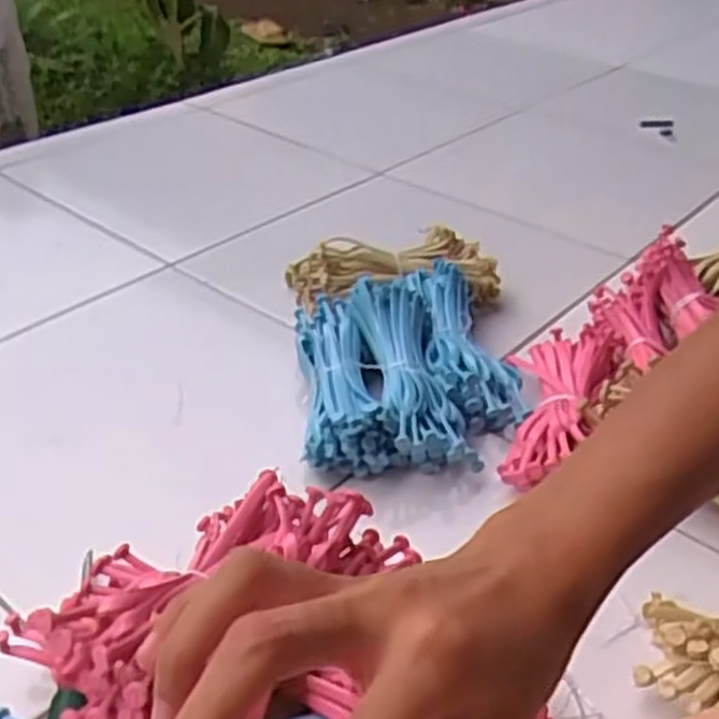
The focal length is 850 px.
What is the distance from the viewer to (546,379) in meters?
0.776

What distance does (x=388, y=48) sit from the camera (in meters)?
1.627

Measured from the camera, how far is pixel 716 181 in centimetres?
185.1

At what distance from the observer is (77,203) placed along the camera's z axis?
139.7cm

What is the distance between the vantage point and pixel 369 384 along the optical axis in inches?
30.28

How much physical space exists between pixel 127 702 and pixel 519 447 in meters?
0.381

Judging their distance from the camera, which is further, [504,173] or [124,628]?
[504,173]

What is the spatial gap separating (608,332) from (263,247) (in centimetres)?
47.5

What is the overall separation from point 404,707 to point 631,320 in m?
0.659

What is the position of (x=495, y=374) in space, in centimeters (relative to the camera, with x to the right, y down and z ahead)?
(12.2, 1.3, 76.6)

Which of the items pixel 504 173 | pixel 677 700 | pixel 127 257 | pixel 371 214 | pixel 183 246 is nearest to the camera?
pixel 677 700

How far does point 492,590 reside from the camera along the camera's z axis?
0.256 m

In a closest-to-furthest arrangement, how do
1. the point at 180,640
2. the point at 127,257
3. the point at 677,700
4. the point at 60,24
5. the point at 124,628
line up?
the point at 180,640 < the point at 124,628 < the point at 677,700 < the point at 127,257 < the point at 60,24

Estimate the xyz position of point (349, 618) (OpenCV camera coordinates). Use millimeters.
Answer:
(-3, 68, 224)

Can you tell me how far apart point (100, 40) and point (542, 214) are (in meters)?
1.234

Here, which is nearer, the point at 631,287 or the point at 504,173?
the point at 631,287

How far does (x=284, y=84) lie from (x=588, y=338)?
2.844 ft

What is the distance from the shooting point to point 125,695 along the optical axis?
43.7 centimetres

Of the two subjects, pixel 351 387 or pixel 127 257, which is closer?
pixel 351 387

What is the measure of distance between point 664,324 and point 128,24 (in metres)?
1.695

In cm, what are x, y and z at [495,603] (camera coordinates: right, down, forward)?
(4.0, 7.1, 25.1)

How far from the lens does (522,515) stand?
0.299m

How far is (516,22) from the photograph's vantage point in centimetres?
201.4
